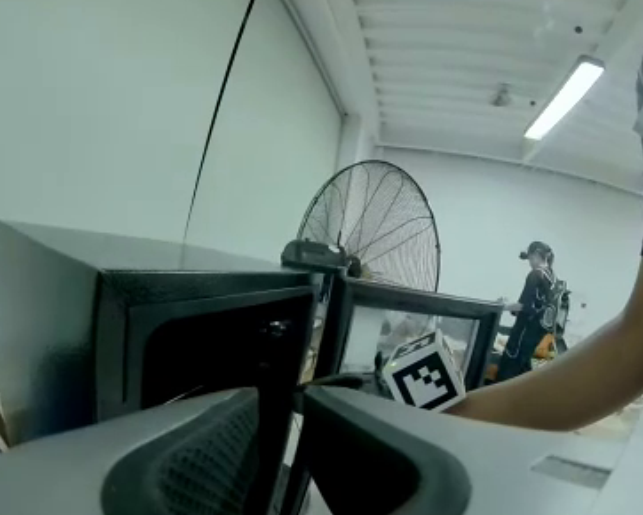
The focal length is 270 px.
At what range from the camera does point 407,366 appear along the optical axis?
0.25 meters

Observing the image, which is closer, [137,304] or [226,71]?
[137,304]

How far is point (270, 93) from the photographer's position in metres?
1.33

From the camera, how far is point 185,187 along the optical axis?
0.93m

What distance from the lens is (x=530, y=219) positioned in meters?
2.92

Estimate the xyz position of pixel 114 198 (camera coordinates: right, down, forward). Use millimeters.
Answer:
(-622, -184, 661)

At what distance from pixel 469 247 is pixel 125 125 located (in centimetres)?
342.4

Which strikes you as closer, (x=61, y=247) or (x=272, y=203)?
(x=61, y=247)

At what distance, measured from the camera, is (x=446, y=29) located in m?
1.56

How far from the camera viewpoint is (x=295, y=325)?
1.396 feet

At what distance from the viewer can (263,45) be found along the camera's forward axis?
1165 millimetres

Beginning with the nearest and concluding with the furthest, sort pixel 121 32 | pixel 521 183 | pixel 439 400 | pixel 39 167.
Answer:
pixel 439 400, pixel 39 167, pixel 121 32, pixel 521 183

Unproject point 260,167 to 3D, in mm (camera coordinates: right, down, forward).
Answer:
(-328, -494, 1395)

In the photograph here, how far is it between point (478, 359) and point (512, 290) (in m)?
3.15

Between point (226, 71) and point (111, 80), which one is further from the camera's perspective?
point (226, 71)

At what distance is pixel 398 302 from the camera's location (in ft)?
1.48

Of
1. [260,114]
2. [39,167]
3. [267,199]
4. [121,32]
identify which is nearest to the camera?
[39,167]

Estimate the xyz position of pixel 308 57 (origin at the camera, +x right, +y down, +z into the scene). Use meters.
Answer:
(-0.059, -1.418, 1.645)

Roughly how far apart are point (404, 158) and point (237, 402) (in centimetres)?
364.4

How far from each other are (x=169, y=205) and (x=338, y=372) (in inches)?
32.85

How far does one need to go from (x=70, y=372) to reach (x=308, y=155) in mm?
2051

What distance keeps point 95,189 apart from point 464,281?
3467 millimetres

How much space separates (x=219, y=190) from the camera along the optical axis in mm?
1122
